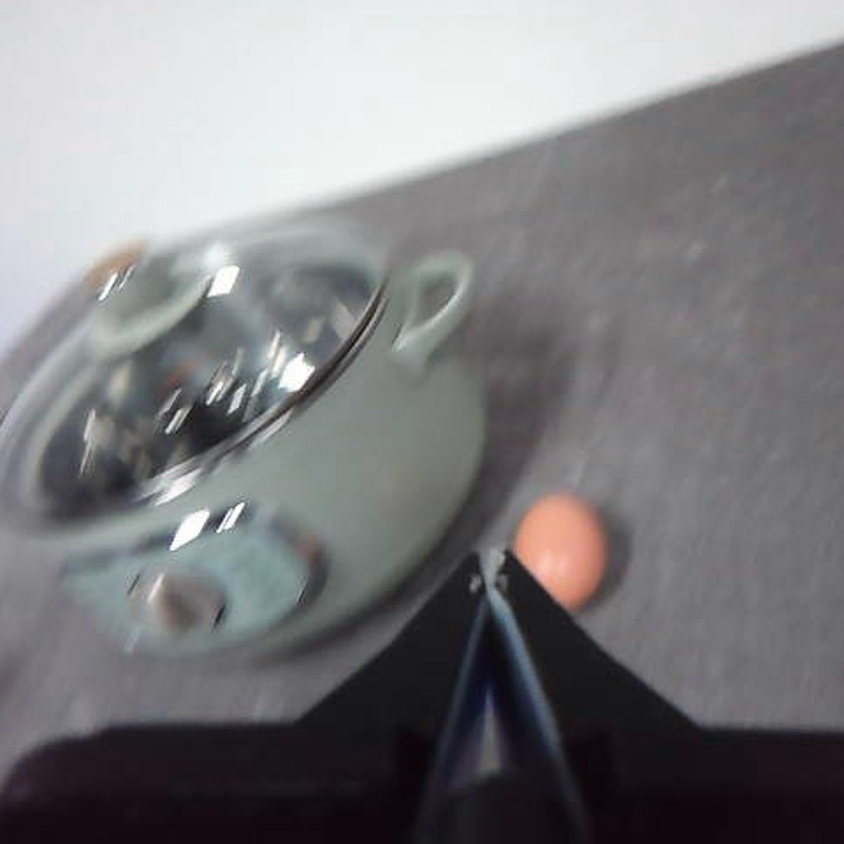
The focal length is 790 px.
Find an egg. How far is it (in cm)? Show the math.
Position in the image: (560, 547)
Endpoints: (530, 509), (602, 581)
Span in the image = √((602 − 530)² + (581 − 509)²) = 102 px
Actual span ≈ 4.8 cm
Depth = focal length × actual span / span in the image = 790 × 4.8 / 102 = 37.2 cm
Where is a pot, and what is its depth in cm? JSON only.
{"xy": [294, 493], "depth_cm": 34.4}
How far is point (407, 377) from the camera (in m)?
0.378
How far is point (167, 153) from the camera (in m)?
0.898
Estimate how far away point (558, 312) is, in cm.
55.4
